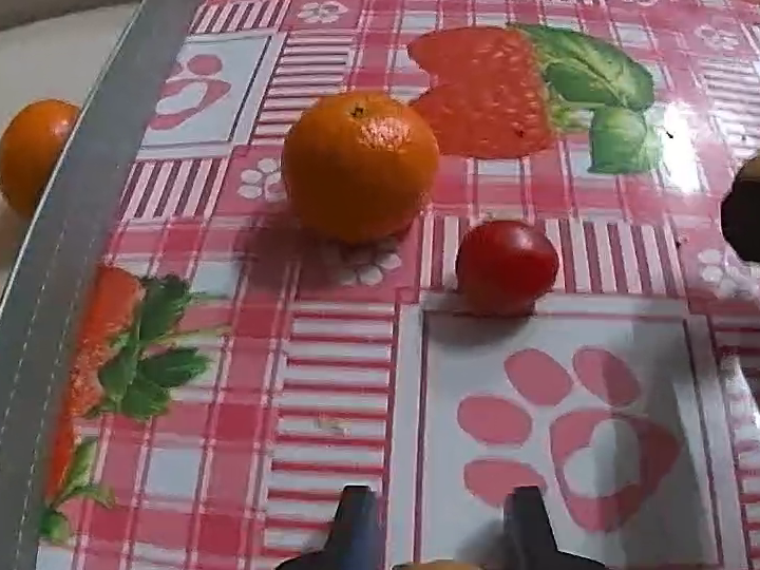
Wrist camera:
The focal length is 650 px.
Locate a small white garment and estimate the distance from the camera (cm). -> small white garment not visible
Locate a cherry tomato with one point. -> x=506, y=265
